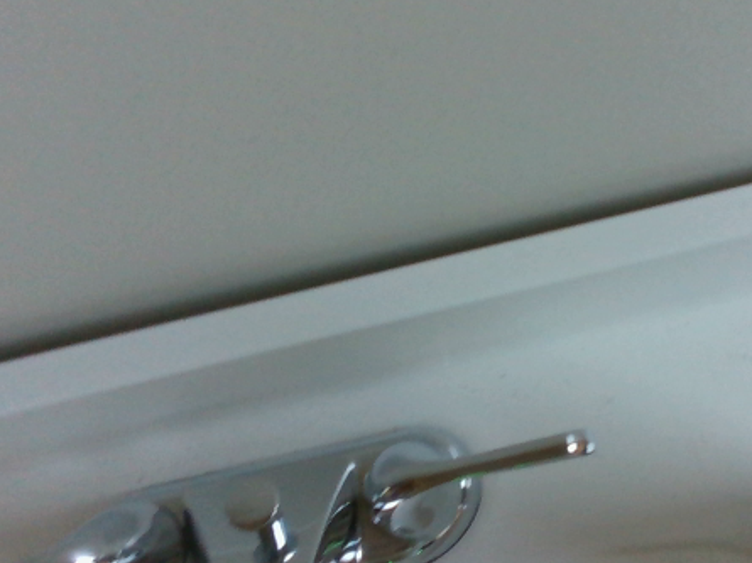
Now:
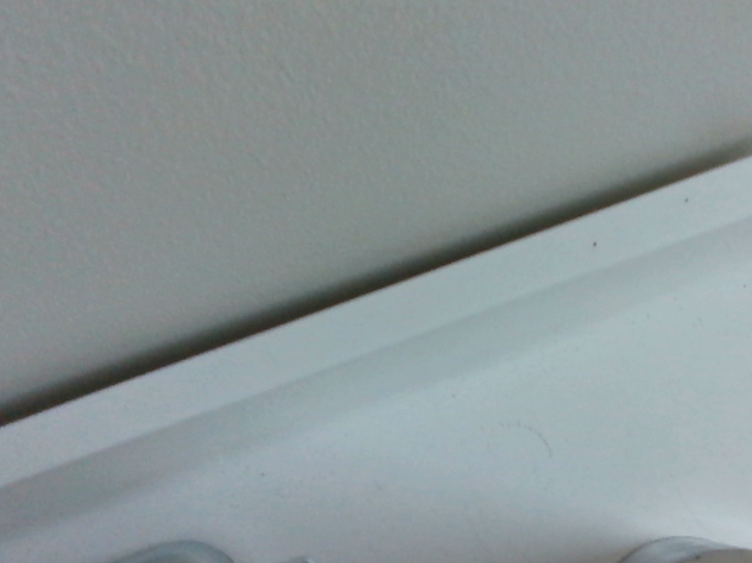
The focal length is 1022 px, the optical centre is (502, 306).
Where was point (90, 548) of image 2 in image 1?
[338, 424]
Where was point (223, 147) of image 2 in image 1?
[631, 23]
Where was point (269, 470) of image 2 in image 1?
[507, 373]
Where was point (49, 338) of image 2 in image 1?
[380, 207]
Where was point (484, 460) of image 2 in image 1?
[708, 387]
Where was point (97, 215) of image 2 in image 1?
[499, 77]
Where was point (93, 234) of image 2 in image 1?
[484, 97]
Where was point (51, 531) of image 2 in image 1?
[305, 404]
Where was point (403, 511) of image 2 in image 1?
[628, 424]
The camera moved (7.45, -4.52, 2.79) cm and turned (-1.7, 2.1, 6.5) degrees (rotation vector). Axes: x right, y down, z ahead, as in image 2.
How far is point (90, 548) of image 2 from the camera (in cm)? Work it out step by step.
In image 1: (338, 424)
Lens distortion: small
Without the rotation = (338, 424) rotated by (1.7, -2.1, -6.5) degrees = (313, 414)
Parallax in x = 313 - 90 = 223 px
Pixels from centre = 313 - 502 = -189 px
Depth = (focal length * move right - pixels from centre * move ahead) / parallax = (1022 * 7.45 - (-189) * 2.79) / 223 = (7613.9 - (-527.31)) / 223 = 8141.21 / 223 = 36.5 cm
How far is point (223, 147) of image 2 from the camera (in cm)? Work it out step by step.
In image 1: (631, 23)
Lens distortion: small
Without the rotation = (631, 23) rotated by (1.7, -2.1, -6.5) degrees = (559, -20)
Parallax in x = 559 - 223 = 336 px
Pixels from centre = 559 - 502 = 57 px
Depth = (focal length * move right - pixels from centre * move ahead) / parallax = (1022 * 7.45 - 57 * 2.79) / 336 = (7613.9 - 159.03) / 336 = 7454.87 / 336 = 22.2 cm
